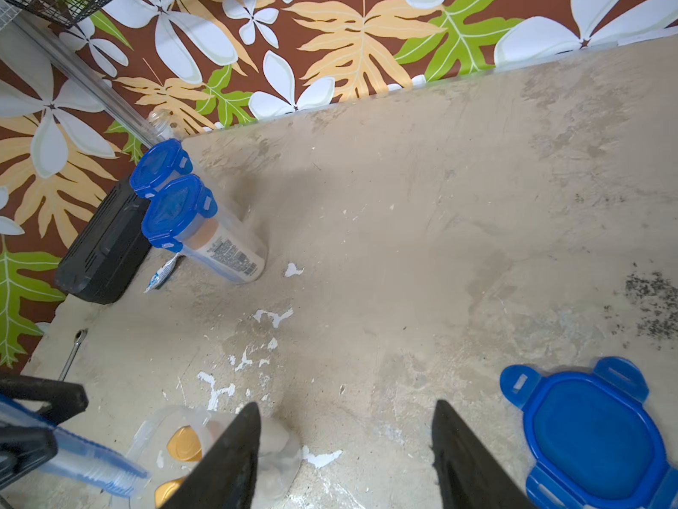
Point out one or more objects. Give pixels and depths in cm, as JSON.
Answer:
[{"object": "loose blue lid", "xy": [592, 437], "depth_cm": 22.2}, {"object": "blue-white toothbrush", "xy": [86, 464], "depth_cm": 15.5}]

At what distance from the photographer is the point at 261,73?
584mm

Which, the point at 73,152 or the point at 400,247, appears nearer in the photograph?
the point at 400,247

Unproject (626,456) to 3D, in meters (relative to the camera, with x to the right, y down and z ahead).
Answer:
(0.213, 0.139, 0.210)

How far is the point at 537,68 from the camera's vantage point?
406 millimetres

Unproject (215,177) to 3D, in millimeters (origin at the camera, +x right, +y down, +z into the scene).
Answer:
(-258, -151, 609)

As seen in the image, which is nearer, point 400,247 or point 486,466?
point 486,466

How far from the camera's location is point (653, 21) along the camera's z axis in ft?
1.22

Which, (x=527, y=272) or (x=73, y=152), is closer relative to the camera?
(x=527, y=272)

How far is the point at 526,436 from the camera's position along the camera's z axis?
0.777 feet

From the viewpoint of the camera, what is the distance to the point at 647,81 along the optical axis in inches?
13.12

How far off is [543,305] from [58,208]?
930 millimetres

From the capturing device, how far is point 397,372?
0.30 meters

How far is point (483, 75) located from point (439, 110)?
0.08m

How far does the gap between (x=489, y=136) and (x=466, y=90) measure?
0.336ft

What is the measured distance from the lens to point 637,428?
0.21 metres

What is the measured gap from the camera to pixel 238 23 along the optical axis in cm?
51.2

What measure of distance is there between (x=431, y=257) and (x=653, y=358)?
7.81 inches
